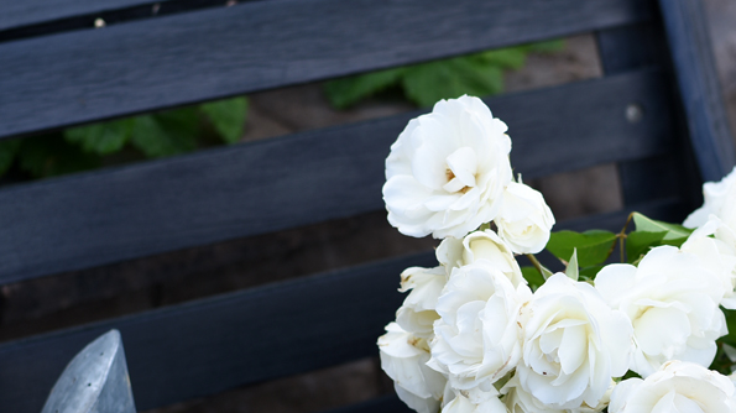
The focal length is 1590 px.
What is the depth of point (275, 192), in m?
1.097
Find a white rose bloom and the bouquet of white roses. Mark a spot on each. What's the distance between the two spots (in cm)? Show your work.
White rose bloom: at (448, 171), depth ≈ 84.0 cm
Bouquet of white roses: at (661, 339), depth ≈ 82.8 cm
Offset in the image plane ≈ 14.3 cm
Depth offset = 84.0 - 82.8 = 1.2 cm
Distance = √(offset in the image plane² + depth offset²) = √(14.3² + 1.2²) = 14.4 cm
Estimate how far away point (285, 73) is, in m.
1.083
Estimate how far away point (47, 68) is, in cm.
101.9
